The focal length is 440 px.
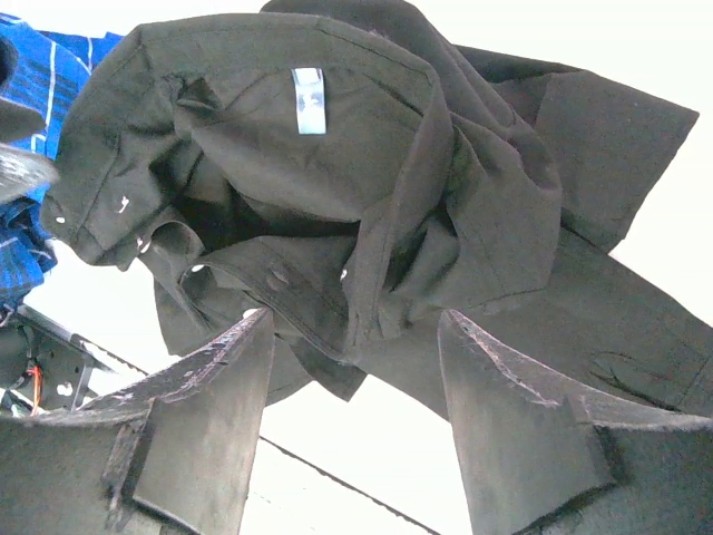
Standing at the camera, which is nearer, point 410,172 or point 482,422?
point 482,422

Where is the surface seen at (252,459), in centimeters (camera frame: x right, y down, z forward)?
(-3.0, 5.4, 12.1)

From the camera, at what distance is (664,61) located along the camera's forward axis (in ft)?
0.901

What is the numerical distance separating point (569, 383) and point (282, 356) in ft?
0.903

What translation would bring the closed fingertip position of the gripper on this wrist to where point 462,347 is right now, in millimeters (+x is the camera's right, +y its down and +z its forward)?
(29, 5, -33)

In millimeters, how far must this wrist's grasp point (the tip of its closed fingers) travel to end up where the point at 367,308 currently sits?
63

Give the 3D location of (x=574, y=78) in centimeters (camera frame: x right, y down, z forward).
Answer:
(13.8, -12.1, 27.7)

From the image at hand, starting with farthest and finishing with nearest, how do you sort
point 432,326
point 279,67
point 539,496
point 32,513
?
point 432,326 → point 279,67 → point 539,496 → point 32,513

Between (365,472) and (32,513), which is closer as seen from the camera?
(32,513)

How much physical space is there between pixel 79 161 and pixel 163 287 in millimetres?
160

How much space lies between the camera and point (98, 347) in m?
0.432

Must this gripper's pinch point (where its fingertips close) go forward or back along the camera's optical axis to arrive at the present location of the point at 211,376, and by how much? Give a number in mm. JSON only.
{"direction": "back", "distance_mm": 61}

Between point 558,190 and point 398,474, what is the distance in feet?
0.724

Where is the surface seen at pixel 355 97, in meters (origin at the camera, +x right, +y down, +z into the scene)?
(-0.002, -0.096, 0.245)

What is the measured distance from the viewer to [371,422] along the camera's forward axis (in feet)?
1.055

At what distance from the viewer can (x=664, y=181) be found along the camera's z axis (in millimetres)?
268

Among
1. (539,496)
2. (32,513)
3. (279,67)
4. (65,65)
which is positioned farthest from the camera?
(65,65)

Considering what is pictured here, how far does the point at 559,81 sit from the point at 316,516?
355mm

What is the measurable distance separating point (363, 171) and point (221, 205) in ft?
0.357

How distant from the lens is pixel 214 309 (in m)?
0.297

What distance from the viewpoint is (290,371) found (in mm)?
340

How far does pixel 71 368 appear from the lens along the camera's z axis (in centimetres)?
43.1

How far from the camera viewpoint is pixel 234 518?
4.06 inches

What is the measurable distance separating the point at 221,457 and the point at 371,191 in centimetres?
17.6

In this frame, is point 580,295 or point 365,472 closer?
point 580,295

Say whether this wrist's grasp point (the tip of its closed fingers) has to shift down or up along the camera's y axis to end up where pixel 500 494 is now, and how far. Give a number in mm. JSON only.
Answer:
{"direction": "down", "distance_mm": 29}

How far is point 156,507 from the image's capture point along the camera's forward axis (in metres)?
0.067
